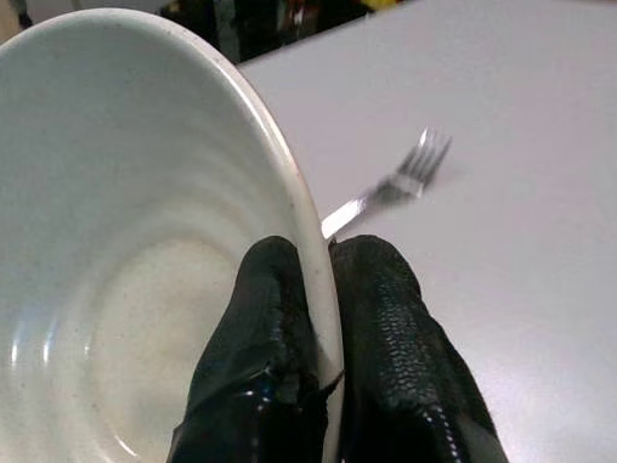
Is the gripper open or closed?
The gripper is closed on the rim of a bowl.
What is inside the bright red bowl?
The bowl is off-white, not red, and looks empty.
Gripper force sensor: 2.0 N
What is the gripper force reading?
The gripper force reading is 2.0 N.
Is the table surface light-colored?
Yes, it's light grey.
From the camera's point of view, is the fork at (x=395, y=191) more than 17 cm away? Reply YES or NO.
YES
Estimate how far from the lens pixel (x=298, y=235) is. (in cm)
7.4 cm
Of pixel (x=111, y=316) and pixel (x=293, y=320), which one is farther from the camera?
pixel (x=111, y=316)
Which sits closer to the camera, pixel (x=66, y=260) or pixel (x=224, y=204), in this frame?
pixel (x=224, y=204)
